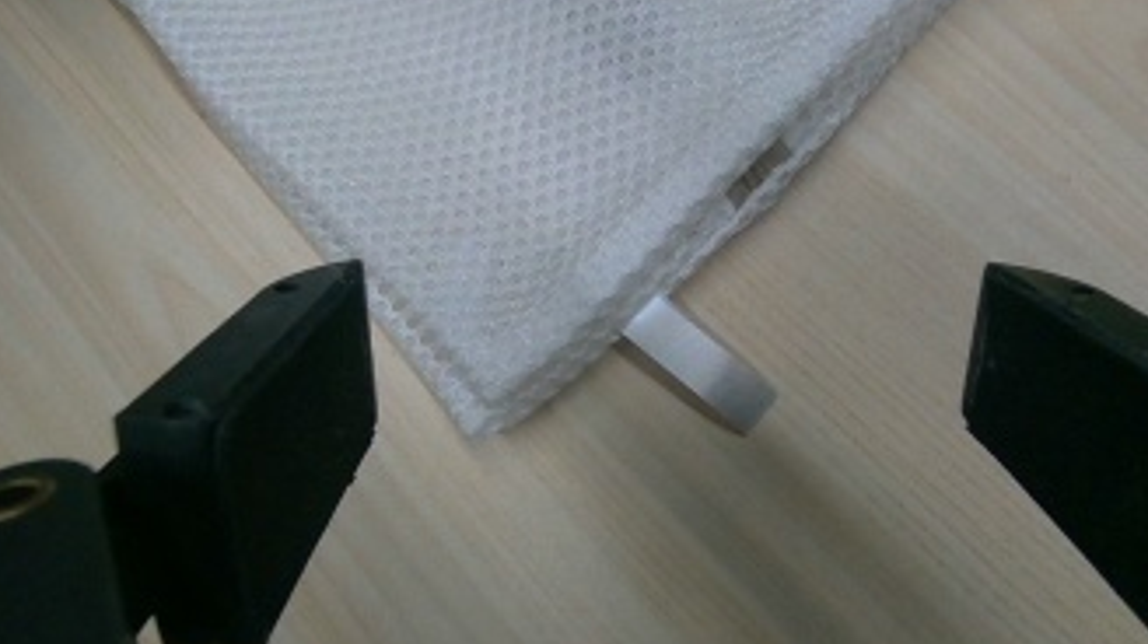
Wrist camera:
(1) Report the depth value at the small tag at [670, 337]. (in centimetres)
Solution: 15.2 cm.
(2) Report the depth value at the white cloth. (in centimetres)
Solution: 17.0 cm.
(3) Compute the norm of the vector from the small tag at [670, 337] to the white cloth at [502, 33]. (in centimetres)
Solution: 7.7 cm.
